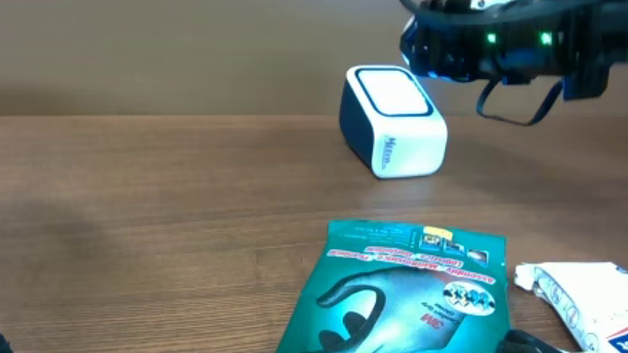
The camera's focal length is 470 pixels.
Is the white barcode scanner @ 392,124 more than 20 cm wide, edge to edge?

No

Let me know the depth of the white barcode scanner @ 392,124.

Roughly 47.8 cm

